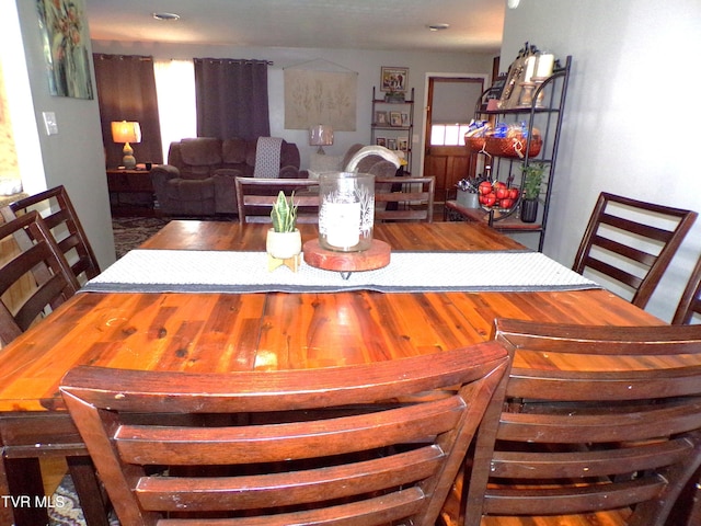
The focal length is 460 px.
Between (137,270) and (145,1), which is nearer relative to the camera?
(137,270)

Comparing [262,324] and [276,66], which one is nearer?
[262,324]

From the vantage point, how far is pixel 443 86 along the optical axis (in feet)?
22.7

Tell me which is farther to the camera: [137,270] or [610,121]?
[610,121]

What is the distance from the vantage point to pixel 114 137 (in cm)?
596

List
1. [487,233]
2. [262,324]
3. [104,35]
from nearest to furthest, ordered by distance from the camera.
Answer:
1. [262,324]
2. [487,233]
3. [104,35]

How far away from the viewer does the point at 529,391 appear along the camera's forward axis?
613 millimetres

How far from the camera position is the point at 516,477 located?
0.70 meters

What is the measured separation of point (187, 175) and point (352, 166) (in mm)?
2942

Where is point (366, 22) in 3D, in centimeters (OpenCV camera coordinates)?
(16, -249, 479)

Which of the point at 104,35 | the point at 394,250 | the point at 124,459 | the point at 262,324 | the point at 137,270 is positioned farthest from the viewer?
the point at 104,35

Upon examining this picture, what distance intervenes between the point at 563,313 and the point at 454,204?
2.01 metres

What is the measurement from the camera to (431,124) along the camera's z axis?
22.8 feet

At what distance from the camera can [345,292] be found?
1.18 meters

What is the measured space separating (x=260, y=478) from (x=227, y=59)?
22.5 feet

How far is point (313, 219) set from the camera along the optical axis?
2.03 meters

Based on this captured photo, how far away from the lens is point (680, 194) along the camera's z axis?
186 cm

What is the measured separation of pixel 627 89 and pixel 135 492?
8.20ft

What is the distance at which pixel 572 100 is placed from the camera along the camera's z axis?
2.63 metres

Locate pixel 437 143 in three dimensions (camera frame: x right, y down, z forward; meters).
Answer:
(1.33, -1.83, 7.03)

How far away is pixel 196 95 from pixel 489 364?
6.85 metres

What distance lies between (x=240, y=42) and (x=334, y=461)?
6.38 meters

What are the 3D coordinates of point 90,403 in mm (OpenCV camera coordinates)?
(-245, 133, 435)
